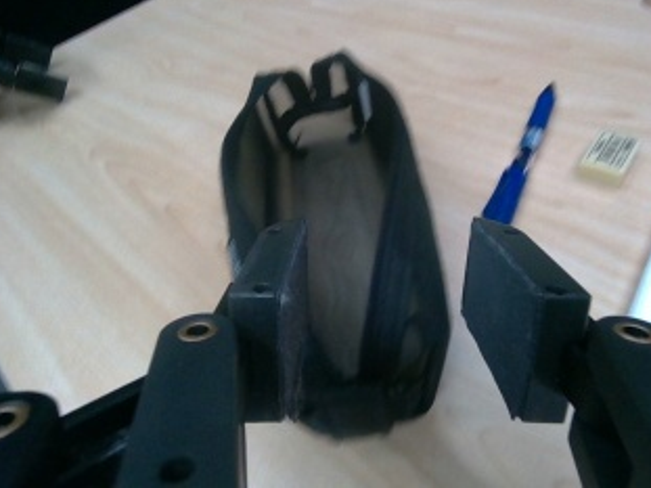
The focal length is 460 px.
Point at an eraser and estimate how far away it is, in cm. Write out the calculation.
Position in the image: (605, 160)
Opposite edges: (591, 148), (628, 167)
Size in the image = √((628 − 591)² + (167 − 148)²) = 42 px
Physical size ≈ 2.1 cm
Depth = focal length × physical size / size in the image = 460 × 2.1 / 42 = 23.0 cm
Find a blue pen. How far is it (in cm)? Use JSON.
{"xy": [499, 210], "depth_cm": 24.1}
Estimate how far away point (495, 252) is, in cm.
8.9
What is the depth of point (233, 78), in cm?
40.7
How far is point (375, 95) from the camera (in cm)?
26.1
